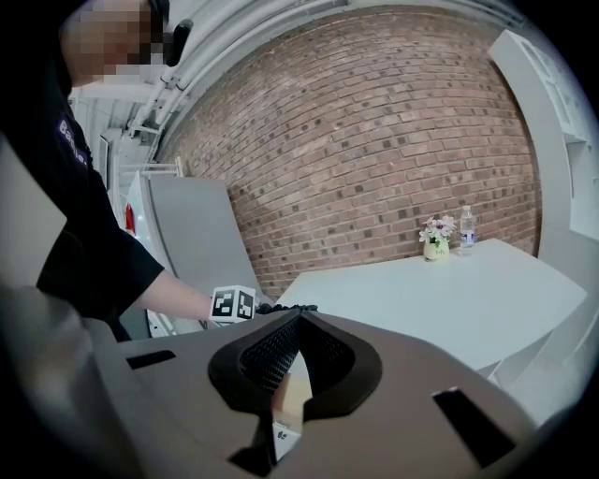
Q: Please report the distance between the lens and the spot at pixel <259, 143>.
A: The depth is 76.9cm.
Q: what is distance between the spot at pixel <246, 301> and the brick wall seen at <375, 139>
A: Estimated: 82.4cm.
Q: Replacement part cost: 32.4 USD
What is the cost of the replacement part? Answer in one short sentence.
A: The replacement part costs 32.4 USD.
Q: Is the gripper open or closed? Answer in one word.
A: Open
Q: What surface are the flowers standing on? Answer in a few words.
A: A white table
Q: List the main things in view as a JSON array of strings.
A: ["brick wall", "white table", "flowers in a small pot", "clear bottle", "person in dark clothing", "black and white marker cube", "gripper"]
